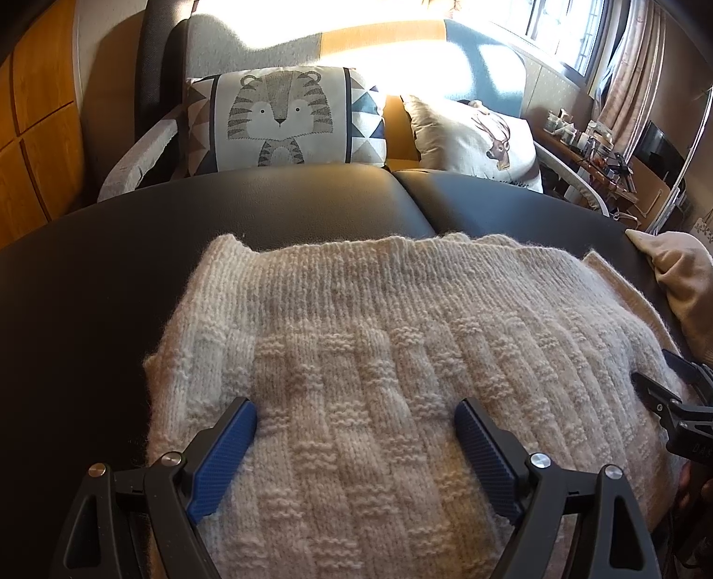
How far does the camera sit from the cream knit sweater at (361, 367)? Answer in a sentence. The image puts the cream knit sweater at (361, 367) at a depth of 0.122m.
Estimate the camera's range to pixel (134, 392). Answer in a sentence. The distance between the camera and pixel (134, 392) comes out to 0.127m.
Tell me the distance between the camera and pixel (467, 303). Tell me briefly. The camera sees pixel (467, 303) at a depth of 0.156m.
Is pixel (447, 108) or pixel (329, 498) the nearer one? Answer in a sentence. Between pixel (447, 108) and pixel (329, 498), the one more in the foreground is pixel (329, 498).
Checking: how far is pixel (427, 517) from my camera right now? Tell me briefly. Along the camera's viewing axis, pixel (427, 517) is 0.075m out.
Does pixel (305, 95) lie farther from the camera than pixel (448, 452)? yes
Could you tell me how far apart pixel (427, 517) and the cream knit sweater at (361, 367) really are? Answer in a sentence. The actual distance between pixel (427, 517) and the cream knit sweater at (361, 367) is close to 0.069m.
